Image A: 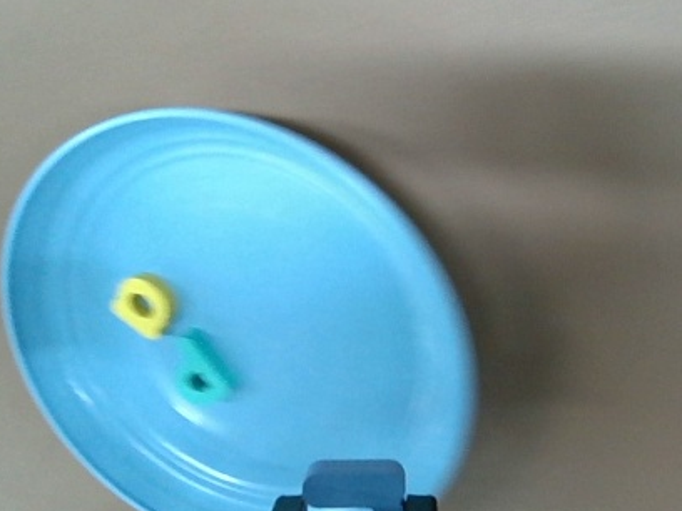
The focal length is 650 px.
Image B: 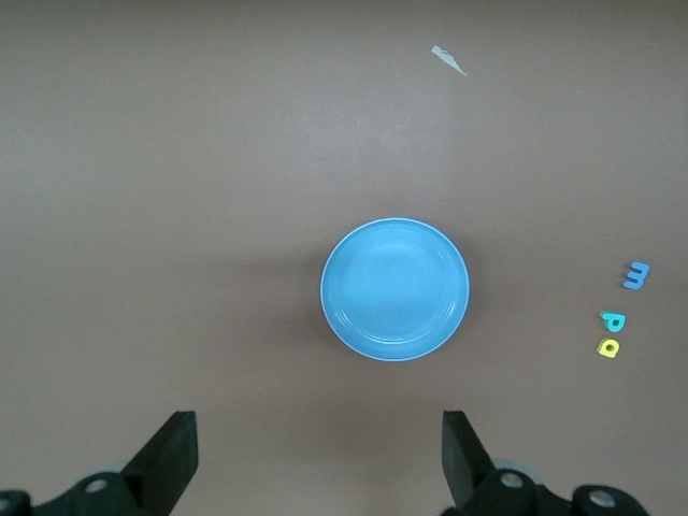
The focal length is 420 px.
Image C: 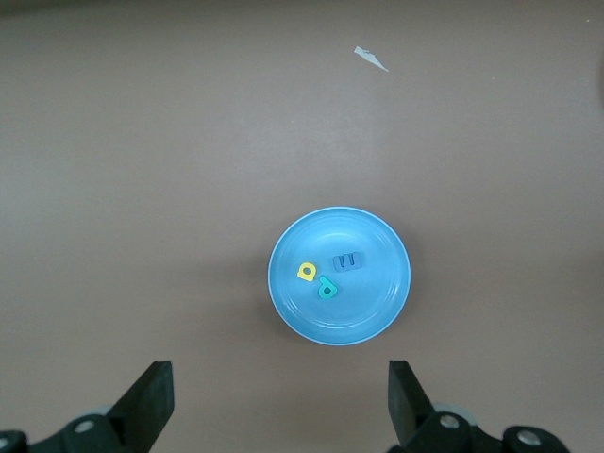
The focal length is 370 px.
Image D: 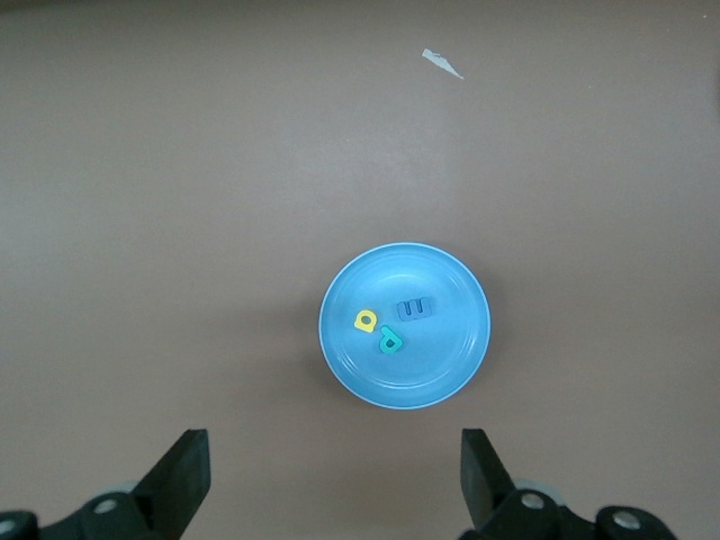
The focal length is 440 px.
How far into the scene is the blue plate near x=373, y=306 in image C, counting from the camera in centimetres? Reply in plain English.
The distance from the camera to the blue plate near x=373, y=306 in image C is 52.5 centimeters.
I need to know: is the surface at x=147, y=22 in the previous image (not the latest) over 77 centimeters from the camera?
no
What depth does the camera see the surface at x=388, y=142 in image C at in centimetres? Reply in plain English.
Looking through the camera, the surface at x=388, y=142 in image C is about 50.9 centimeters away.
